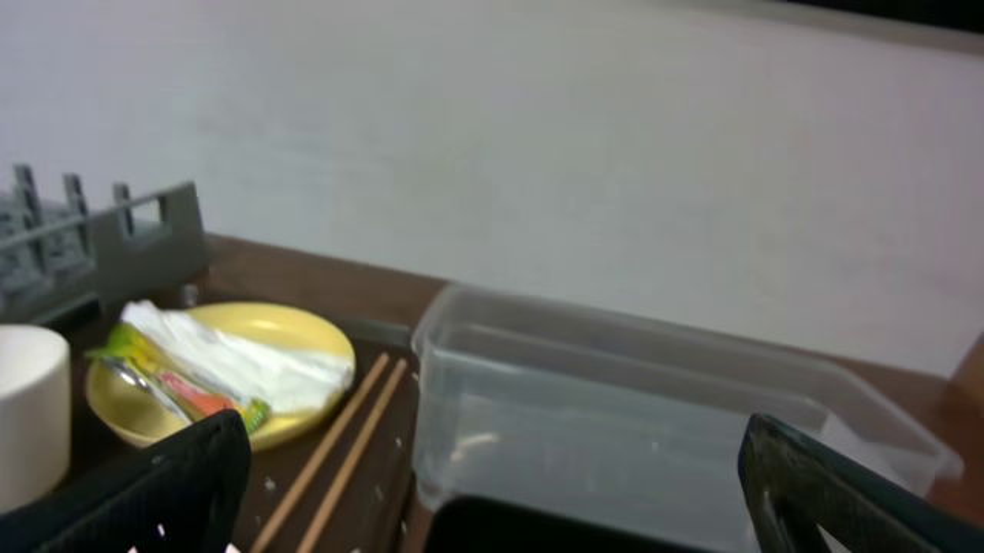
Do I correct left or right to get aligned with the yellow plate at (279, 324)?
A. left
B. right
A
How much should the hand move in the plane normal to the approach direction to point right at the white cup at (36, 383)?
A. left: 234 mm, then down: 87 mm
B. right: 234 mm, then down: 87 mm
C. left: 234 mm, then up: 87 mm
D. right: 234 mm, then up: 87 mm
A
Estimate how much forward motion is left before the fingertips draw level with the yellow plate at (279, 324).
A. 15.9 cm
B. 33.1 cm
B
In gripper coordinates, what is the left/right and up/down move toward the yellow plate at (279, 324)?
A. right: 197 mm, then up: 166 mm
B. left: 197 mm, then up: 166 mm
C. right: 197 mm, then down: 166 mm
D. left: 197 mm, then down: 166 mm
D
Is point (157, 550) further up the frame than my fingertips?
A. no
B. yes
A
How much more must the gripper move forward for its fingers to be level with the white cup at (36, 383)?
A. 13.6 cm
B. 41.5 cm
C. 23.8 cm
A
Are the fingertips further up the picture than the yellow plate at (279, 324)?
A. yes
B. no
B
